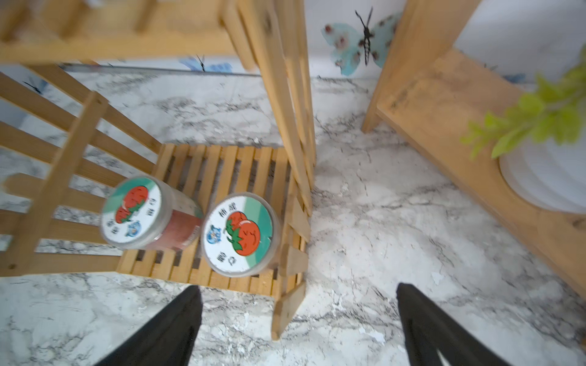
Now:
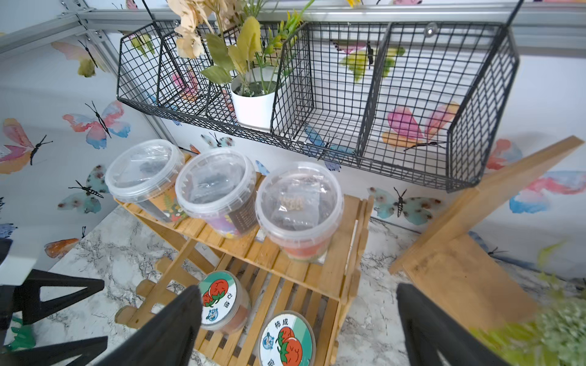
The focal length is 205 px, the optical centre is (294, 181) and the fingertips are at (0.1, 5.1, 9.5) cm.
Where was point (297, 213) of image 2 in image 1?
out of view
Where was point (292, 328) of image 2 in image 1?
[243, 210]
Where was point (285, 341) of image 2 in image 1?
[236, 227]
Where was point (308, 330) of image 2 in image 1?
[264, 206]
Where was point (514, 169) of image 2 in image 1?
out of view
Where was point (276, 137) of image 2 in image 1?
out of view
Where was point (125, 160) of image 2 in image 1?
out of view
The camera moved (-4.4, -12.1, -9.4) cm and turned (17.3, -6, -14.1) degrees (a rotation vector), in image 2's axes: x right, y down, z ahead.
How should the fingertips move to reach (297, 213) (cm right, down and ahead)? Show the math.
In image 1: out of view, so can't triangulate
Depth by eye ≈ 15.6 cm
Right of the camera ≈ 0.3 cm
Down from the camera ≈ 2.3 cm
Offset = (right, down, depth) - fingertips = (0.3, 2.3, 15.6) - (0.1, 5.1, 9.5) = (0.2, -2.8, 6.1) cm
Would closing now pinch that exact spot? no
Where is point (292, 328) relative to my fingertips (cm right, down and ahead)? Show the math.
In image 1: (243, 210)
Lens distortion: small, but non-square pixels can throw off triangulation
Depth by eye ≈ 30.7 cm
Right of the camera ≈ -0.2 cm
Down from the camera ≈ 20.5 cm
Offset = (right, down, depth) - fingertips = (-0.2, 20.5, 30.7) - (0.1, 5.1, 9.5) = (-0.3, 15.4, 21.2) cm
Would closing now pinch that exact spot? no
